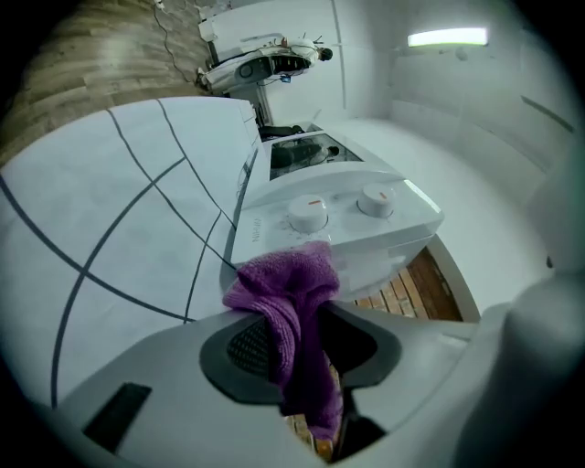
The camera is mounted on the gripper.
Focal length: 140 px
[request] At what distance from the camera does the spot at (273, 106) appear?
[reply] about 1.873 m
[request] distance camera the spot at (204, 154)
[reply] about 0.138 m
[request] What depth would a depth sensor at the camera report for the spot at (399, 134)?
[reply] about 1.375 m
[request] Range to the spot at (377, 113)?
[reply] about 2.024 m
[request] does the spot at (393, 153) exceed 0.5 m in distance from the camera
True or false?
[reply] true
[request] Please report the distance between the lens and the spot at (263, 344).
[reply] about 0.081 m
